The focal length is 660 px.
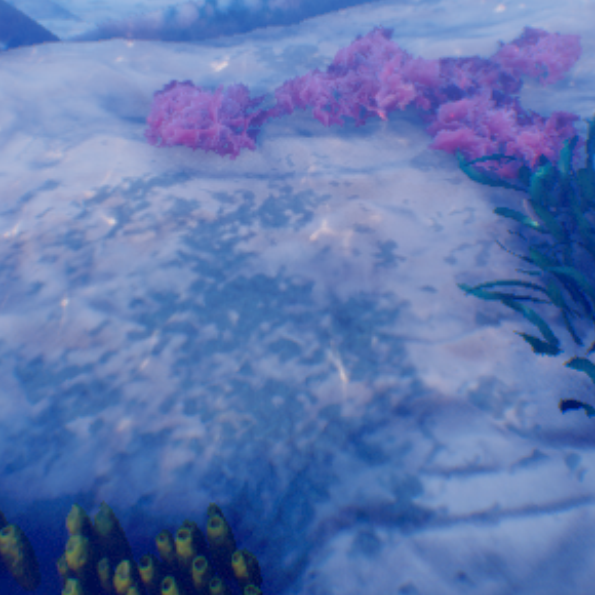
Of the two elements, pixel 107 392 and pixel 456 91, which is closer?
pixel 107 392

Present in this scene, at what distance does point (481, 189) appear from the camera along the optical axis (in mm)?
7205

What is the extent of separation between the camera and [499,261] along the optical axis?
21.2ft

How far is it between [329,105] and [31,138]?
3874 millimetres

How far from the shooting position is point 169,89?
26.7 feet

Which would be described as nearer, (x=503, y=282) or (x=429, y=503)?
(x=429, y=503)

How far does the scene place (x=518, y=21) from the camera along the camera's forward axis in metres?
9.72

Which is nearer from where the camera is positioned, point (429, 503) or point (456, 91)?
point (429, 503)

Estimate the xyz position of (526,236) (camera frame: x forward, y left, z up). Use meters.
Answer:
(6.61, -2.28, 0.65)

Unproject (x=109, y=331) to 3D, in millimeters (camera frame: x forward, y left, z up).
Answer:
(6241, 1747, -263)

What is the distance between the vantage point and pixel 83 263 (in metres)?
6.73

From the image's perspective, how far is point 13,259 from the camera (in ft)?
22.5

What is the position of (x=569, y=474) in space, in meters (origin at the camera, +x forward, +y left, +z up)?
(5.04, -1.92, -1.19)

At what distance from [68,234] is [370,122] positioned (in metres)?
3.98

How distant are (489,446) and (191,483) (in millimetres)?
2248

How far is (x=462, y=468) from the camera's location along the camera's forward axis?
5.15 m

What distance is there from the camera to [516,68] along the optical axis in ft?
28.0

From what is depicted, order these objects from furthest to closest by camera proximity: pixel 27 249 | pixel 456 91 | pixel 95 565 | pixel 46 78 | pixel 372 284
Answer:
pixel 46 78 → pixel 456 91 → pixel 27 249 → pixel 372 284 → pixel 95 565

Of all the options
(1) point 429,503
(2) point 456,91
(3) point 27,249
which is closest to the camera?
(1) point 429,503

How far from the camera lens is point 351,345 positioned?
6.03 m

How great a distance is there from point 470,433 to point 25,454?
3501 millimetres

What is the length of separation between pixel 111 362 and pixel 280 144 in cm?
342

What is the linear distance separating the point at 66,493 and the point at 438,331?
329cm
